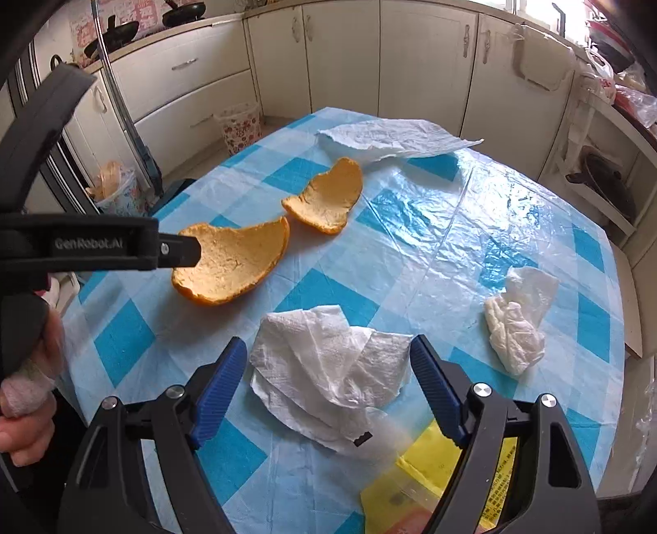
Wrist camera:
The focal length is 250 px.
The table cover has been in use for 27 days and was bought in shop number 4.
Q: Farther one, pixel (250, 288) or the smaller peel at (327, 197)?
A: smaller peel at (327, 197)
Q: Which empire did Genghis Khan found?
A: The Mongol Empire
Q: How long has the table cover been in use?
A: The table cover has been in use for 27 days.
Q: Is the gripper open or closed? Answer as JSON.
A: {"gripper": "open"}
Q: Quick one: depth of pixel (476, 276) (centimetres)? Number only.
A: 16.5
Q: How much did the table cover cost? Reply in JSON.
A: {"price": null, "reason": "the photo can't show what the table cover cost"}
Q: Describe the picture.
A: A gripper reaches over a kitchen table with a checked cover, where orange peels, crumpled white tissues and a yellow item lie, with pale cabinets behind.
